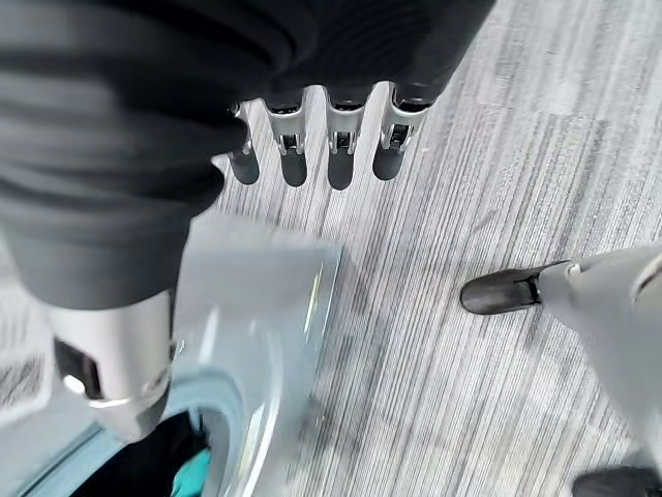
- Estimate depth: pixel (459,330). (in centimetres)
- 56.8 centimetres
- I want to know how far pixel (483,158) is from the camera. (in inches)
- 21.2 inches
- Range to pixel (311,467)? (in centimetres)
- 67.3 centimetres
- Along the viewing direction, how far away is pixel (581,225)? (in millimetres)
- 507 millimetres
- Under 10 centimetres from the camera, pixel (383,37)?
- Yep
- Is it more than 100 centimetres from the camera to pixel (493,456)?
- Nope
